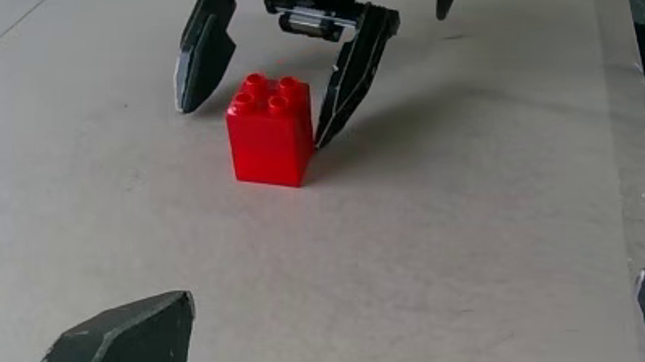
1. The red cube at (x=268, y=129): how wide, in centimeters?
3.9 cm
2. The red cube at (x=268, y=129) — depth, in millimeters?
278 mm
